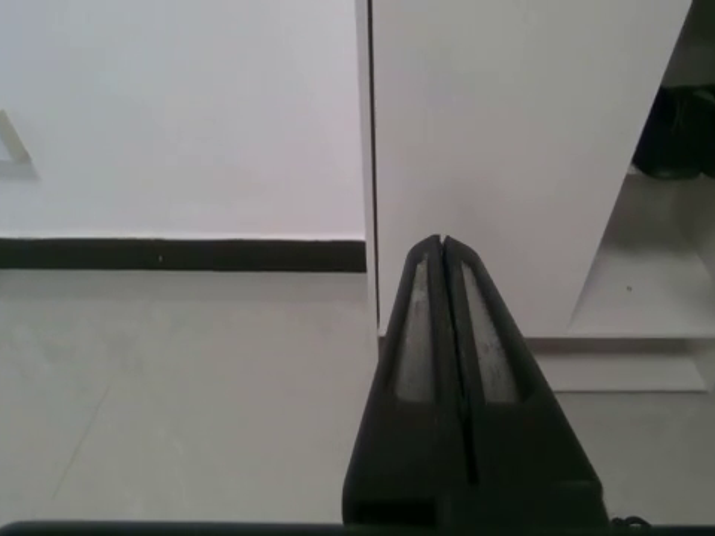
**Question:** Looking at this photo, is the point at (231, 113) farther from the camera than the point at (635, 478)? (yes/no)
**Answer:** yes

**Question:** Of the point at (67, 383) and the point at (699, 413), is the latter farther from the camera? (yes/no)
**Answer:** no

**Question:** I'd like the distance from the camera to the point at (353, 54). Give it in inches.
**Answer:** Looks like 22.6 inches.

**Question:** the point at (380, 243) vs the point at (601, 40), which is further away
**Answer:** That would be the point at (380, 243).

